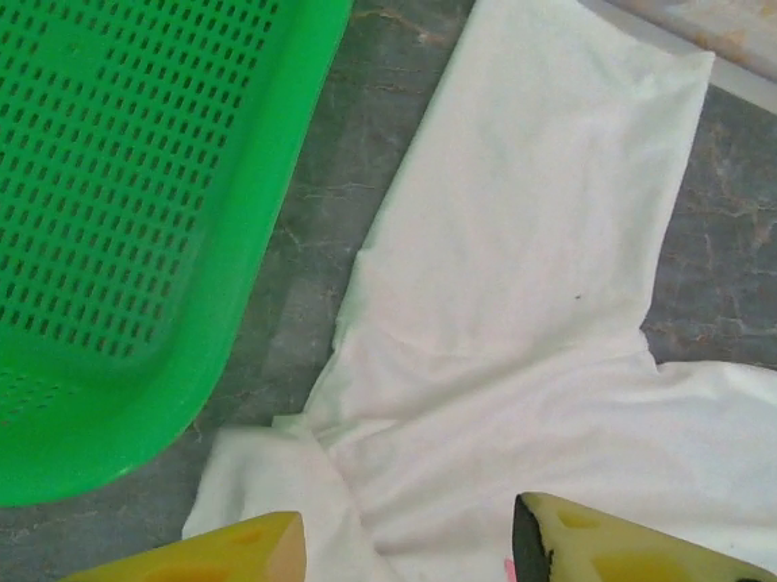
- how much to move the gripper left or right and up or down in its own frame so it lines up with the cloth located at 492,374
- Right 4.7 cm, then down 8.1 cm.
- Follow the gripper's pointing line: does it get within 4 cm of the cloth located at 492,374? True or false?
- False.
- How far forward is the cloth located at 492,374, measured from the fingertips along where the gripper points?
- 18.4 cm.
